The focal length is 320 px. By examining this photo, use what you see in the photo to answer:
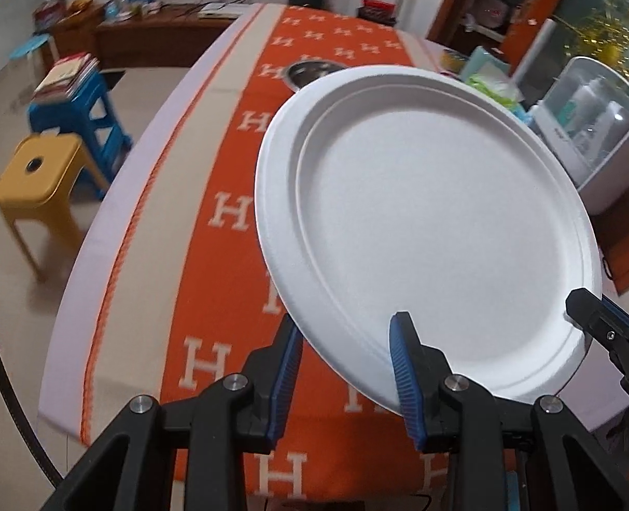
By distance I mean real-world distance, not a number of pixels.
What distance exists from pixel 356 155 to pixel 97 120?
1.625m

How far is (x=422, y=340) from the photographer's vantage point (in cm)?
13.6

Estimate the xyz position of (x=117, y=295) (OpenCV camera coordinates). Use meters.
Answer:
(-0.200, 0.041, 0.277)

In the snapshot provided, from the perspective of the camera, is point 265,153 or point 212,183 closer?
point 265,153

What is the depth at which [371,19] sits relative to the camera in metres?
1.478

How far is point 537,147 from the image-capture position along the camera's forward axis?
0.623 ft

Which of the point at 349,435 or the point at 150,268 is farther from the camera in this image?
the point at 150,268

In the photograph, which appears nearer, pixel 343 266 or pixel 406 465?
pixel 343 266

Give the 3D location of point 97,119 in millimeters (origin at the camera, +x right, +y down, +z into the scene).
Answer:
(-1086, -642, 1199)

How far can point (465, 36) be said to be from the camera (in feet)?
4.364

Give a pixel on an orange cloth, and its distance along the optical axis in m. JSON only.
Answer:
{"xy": [231, 264], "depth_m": 0.321}

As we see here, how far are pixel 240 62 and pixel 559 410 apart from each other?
0.672 metres

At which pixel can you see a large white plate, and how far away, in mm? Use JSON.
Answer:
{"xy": [427, 243], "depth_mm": 160}

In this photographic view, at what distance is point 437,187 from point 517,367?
113mm

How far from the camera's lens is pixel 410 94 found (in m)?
0.193

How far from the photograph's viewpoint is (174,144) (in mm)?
392

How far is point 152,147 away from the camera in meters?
0.384

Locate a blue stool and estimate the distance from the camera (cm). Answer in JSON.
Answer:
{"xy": [81, 119], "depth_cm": 86.0}

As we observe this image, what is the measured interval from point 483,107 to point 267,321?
10.42 inches

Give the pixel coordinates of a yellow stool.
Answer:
[38,170]

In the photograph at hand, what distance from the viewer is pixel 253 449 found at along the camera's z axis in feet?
0.228
